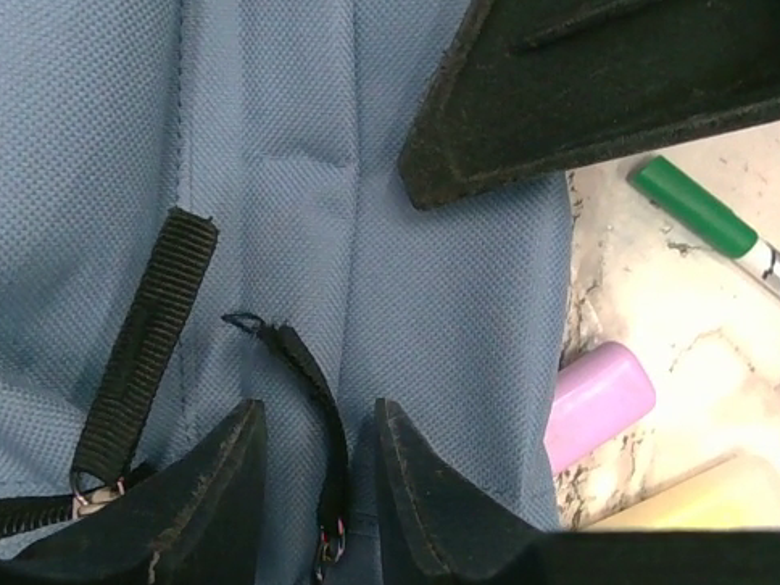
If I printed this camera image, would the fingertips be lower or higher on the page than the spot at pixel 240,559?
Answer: higher
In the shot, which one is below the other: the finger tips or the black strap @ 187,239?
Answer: the finger tips
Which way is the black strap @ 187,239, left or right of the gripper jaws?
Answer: left
